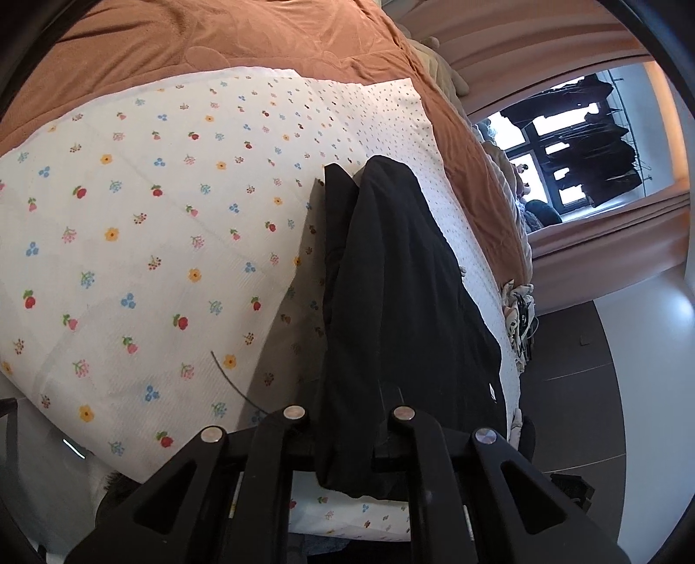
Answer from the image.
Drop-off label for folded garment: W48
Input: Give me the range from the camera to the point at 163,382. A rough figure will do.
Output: The depth is 9 centimetres.
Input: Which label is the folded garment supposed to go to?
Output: The folded garment goes to W48.
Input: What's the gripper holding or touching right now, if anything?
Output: black fabric, looks like a garment
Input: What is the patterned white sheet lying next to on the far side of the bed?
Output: a brown blanket
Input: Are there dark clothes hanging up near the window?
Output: yes, they are
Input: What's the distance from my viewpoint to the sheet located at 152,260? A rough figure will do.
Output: Around 10 centimetres.
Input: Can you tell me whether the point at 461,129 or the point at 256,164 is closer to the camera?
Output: Looks like the point at 256,164.
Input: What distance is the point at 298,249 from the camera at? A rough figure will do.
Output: 18 centimetres.
